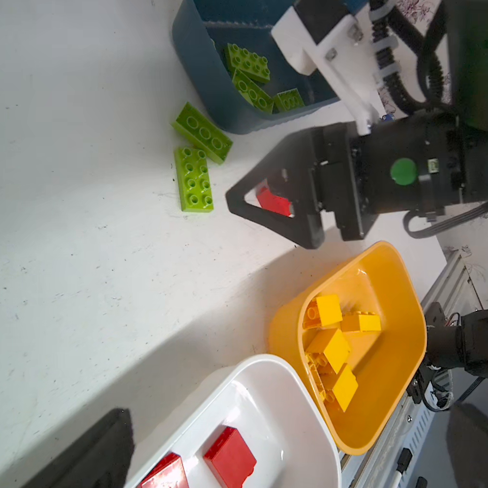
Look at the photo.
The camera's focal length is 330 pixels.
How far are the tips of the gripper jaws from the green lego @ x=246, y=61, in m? Approx. 0.426 m
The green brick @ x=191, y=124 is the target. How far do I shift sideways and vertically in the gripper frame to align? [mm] Left by 104 mm, then up by 33 mm
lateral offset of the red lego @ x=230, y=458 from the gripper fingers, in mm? Left by 53 mm
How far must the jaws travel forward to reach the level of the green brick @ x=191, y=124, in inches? Approx. 12.0 in
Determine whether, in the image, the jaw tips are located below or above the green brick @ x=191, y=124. Below
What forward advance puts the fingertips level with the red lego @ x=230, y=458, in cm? Approx. 11.4 cm
